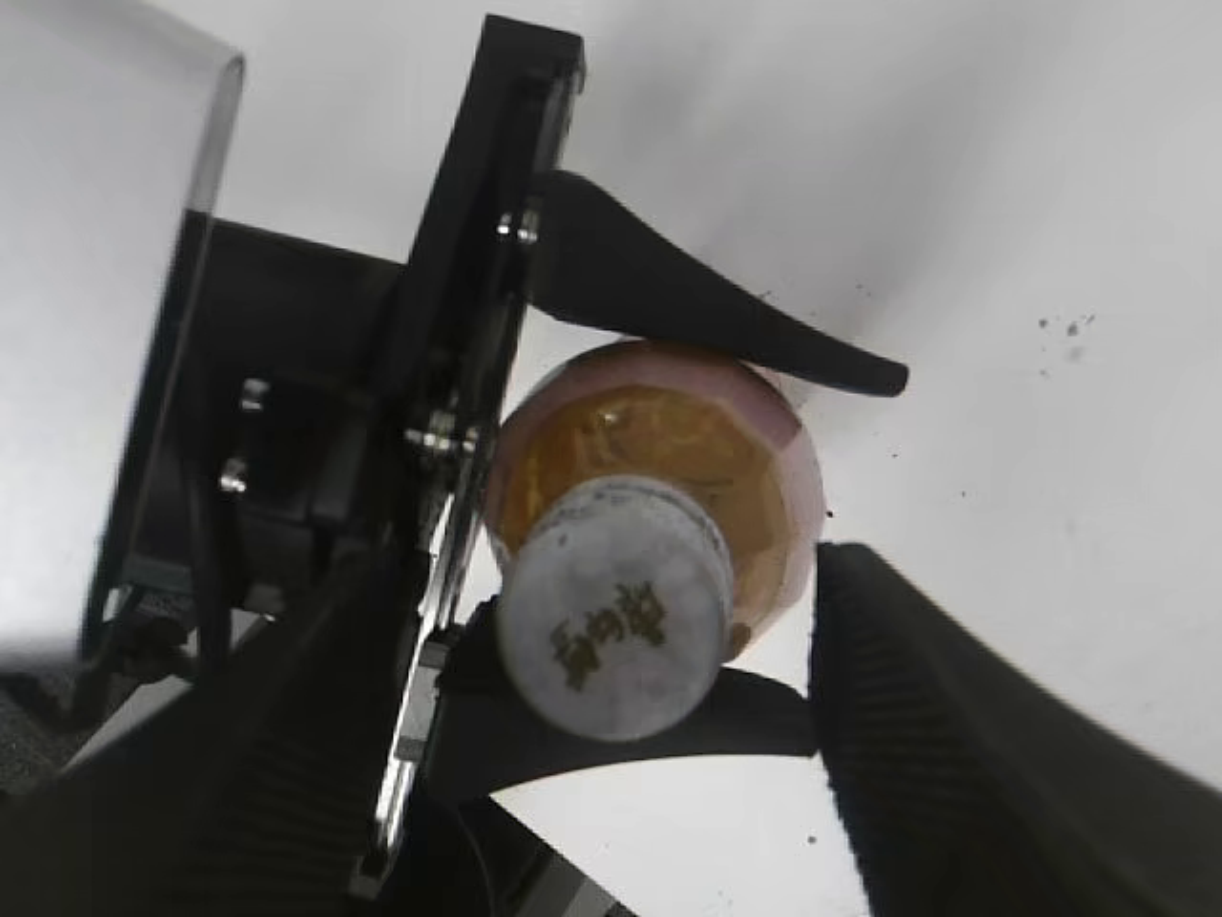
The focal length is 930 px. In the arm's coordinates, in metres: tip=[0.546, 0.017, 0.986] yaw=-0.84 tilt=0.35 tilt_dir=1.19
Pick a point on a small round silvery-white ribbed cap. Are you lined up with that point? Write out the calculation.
Small round silvery-white ribbed cap: at (617, 600)
Going straight down, the gripper lands at: (606, 620)
Error right in the image ≈ 0.003 m
Error up in the image ≈ 0.006 m
Image right, in the arm's axes = (cos(yaw), sin(yaw)) = (cos(-0.84), sin(-0.84)) = (0.667, -0.745)
Image up, in the arm's axes = (-sin(yaw), cos(yaw)) = (0.745, 0.667)
Move = error right × image right + error up × image up = 0.003 × (0.667, -0.745) + 0.006 × (0.745, 0.667) = (0.006, 0.002) m
Goal = tip + move = (0.546, 0.017) + (0.006, 0.002) = (0.552, 0.019) m
Distance to move = √(0.006² + 0.002²) = 0.006 m
Lined up (within 0.02 m)? 0.006 < 0.02, so yes
